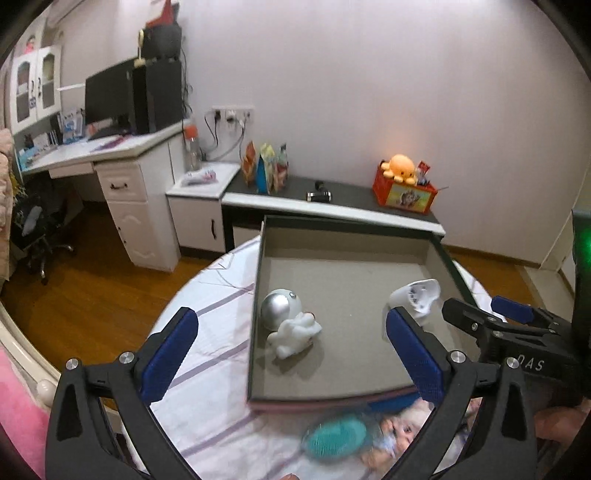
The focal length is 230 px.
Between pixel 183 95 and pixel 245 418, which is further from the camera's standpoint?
pixel 183 95

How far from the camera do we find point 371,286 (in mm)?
298

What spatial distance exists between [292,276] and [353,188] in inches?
42.48

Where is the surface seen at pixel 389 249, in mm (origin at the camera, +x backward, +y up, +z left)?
(-345, -11, -161)

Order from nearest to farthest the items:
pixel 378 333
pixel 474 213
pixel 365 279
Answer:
pixel 378 333 → pixel 365 279 → pixel 474 213

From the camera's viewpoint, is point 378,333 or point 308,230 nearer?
point 378,333

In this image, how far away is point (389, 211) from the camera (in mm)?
1096

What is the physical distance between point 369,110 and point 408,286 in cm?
111.9

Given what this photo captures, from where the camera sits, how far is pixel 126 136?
83.9cm

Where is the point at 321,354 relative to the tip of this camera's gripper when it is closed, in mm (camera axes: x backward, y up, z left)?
(-88, -83, -34)

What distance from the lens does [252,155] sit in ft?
3.459

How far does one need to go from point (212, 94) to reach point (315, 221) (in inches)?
45.14

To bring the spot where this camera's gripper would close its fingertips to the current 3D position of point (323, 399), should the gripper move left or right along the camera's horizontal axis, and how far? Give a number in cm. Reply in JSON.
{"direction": "right", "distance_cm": 2.6}

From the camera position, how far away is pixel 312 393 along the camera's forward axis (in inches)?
7.26

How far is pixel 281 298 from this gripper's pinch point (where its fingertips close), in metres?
0.089

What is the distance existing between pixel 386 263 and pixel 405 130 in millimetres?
1095

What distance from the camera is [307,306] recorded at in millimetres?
265

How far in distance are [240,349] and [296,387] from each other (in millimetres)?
71

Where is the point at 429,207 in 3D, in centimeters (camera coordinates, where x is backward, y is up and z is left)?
(-110.4, 19.9, -78.7)

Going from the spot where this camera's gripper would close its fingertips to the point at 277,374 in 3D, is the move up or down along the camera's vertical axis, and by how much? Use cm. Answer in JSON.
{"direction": "down", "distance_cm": 9.5}

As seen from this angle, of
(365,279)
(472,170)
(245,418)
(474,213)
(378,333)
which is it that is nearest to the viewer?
(245,418)

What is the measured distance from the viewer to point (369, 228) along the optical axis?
32.4cm

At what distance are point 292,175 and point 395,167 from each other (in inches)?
23.09

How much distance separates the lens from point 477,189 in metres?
1.172

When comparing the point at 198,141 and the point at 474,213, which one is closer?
the point at 198,141

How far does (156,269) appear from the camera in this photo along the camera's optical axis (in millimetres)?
1155

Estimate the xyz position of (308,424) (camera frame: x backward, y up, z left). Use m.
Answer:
(-0.161, -0.168, -0.018)
